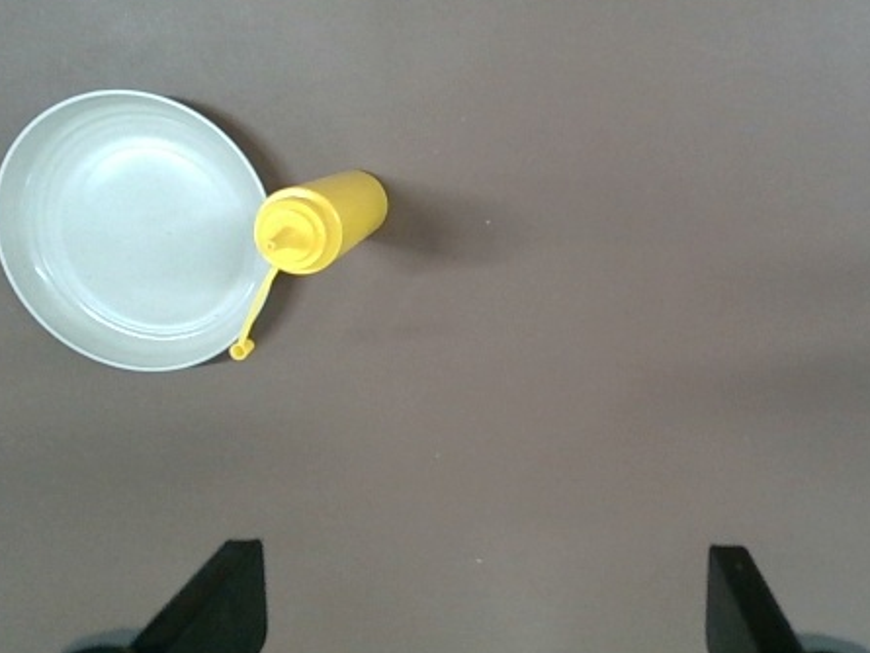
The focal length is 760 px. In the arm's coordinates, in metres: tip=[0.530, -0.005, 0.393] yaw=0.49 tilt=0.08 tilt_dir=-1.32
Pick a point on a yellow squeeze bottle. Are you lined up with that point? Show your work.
Yellow squeeze bottle: pixel (309, 223)
Where the gripper would land: (532, 265)
Gap right in the image ≈ -0.110 m
Gap up in the image ≈ 0.049 m
Image right, in the arm's axes = (cos(yaw), sin(yaw)) = (cos(0.49), sin(0.49)) = (0.882, 0.471)
Image up, in the arm's axes = (-sin(yaw), cos(yaw)) = (-0.471, 0.882)
Move = gap right · image right + gap up · image up = -0.110 · (0.882, 0.471) + 0.049 · (-0.471, 0.882) = (-0.120, -0.009) m
Goal = tip + move = (0.530, -0.005) + (-0.120, -0.009) = (0.410, -0.014) m
Length of the move = √((-0.120)² + (-0.009)²) = 0.120 m
Lined up (within 0.02 m)? 0.120 ≥ 0.02, so no
